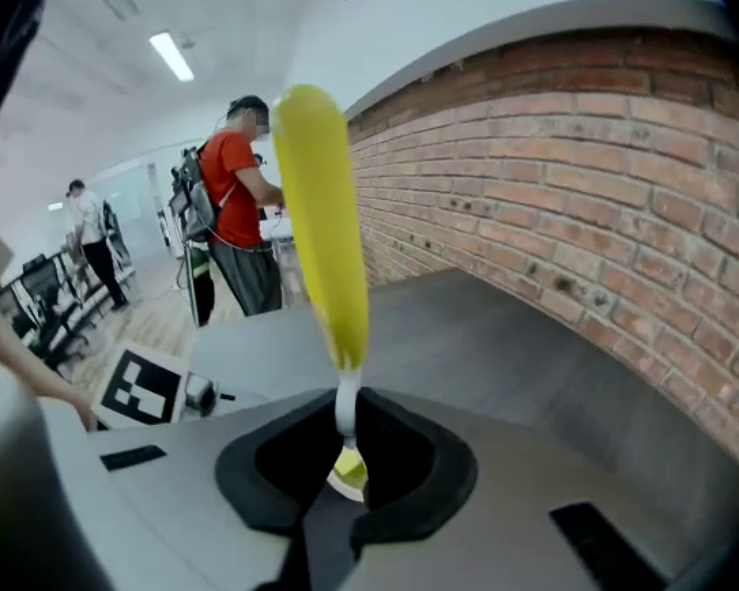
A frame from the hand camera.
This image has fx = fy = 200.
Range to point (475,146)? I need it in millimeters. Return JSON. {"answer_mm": 486}
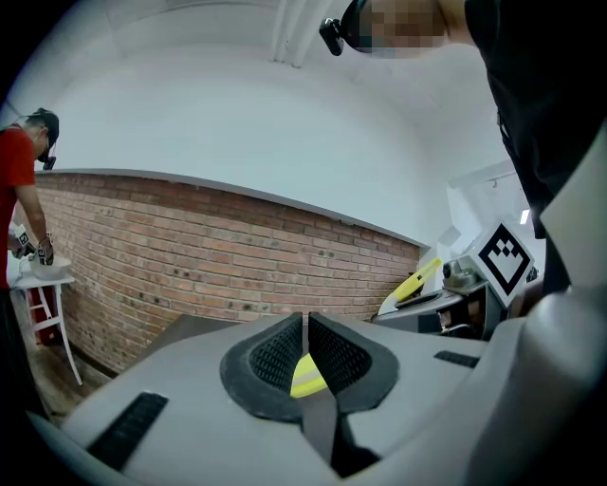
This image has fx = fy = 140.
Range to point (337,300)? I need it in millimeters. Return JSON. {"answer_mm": 875}
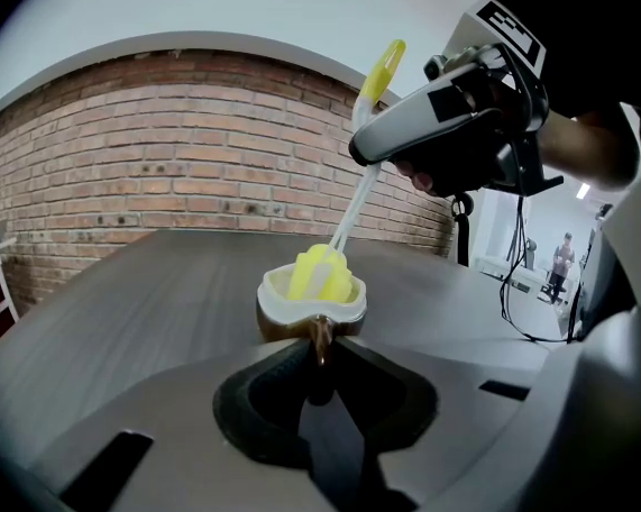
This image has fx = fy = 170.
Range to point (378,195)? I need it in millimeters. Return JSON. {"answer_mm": 788}
